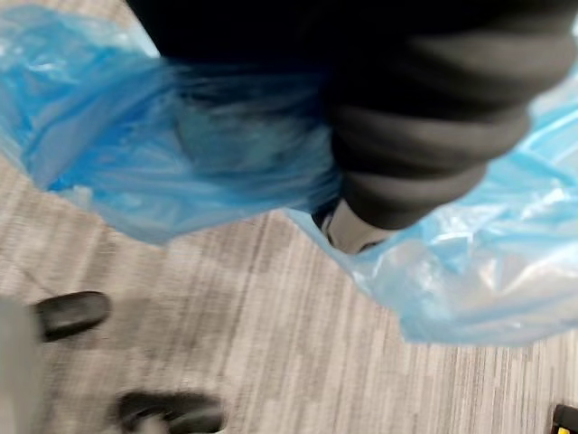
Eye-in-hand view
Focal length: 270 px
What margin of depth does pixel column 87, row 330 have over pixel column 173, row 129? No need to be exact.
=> It's 39 cm farther away.
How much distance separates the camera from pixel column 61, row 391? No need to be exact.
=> About 44 cm.
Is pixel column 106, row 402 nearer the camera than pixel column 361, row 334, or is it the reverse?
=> Pixel column 106, row 402 is nearer.
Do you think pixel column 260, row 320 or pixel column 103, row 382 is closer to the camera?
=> The closer one is pixel column 103, row 382.
